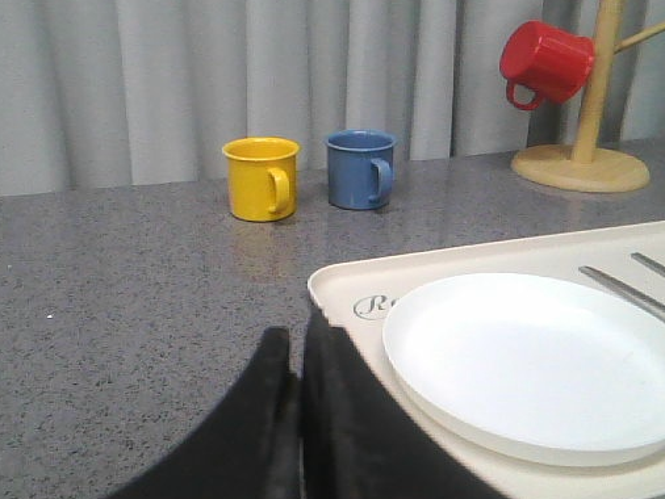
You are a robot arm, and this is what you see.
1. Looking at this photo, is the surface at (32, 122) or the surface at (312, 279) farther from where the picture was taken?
The surface at (32, 122)
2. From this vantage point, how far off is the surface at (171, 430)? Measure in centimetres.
36.2cm
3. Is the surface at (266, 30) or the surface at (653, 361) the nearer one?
The surface at (653, 361)
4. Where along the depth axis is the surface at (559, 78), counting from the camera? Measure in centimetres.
69.1cm
